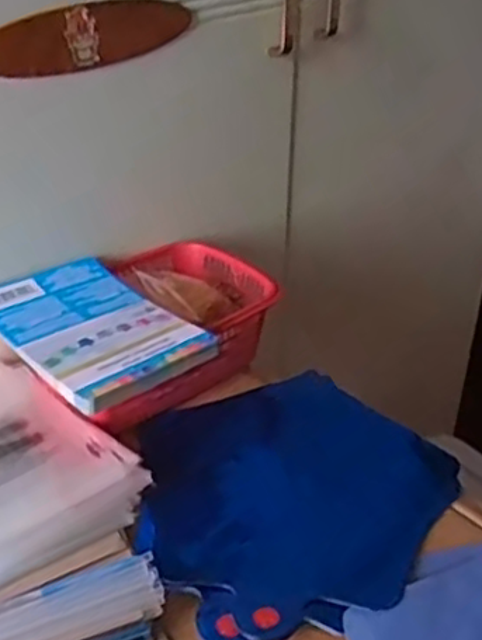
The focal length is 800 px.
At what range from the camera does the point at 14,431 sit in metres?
0.629

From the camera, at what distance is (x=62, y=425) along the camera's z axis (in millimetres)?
627

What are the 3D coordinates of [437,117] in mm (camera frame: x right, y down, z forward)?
(321, -332, 1286)

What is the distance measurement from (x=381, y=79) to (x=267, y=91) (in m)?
0.584

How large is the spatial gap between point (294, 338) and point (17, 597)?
0.945 metres

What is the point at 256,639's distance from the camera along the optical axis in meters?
0.496

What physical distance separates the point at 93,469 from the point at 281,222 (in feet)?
1.319

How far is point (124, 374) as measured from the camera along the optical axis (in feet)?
1.859

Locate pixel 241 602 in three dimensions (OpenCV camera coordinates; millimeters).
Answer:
(0, 179, 516)

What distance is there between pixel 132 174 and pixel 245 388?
0.225 metres

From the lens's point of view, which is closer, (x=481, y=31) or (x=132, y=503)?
(x=132, y=503)

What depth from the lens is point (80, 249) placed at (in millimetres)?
743

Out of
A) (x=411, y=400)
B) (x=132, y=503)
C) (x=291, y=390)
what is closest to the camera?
(x=132, y=503)

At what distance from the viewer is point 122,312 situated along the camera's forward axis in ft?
2.129

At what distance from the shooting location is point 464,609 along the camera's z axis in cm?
51.3

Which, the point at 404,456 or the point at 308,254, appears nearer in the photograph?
the point at 404,456

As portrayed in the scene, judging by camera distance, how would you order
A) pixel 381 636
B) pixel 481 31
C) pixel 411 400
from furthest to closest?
pixel 411 400 → pixel 481 31 → pixel 381 636

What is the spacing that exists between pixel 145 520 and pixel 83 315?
0.174m

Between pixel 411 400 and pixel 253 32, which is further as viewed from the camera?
pixel 411 400

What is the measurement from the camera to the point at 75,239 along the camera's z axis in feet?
2.422

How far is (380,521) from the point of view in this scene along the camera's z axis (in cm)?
58.1

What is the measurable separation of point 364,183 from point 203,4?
0.751 metres

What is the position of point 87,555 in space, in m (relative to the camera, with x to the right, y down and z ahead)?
(-0.101, 0.156, 0.544)
